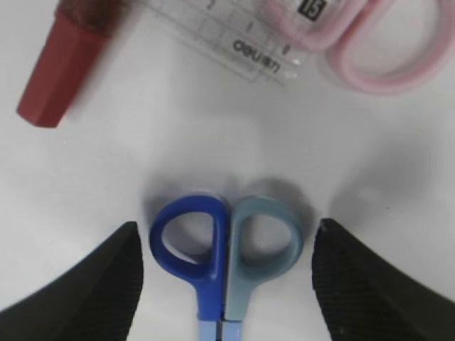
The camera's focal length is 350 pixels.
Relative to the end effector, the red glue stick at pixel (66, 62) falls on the left.
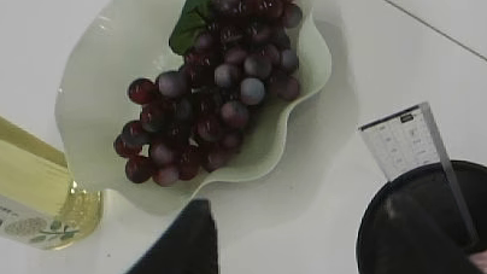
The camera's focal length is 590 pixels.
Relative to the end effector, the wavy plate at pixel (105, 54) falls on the left.
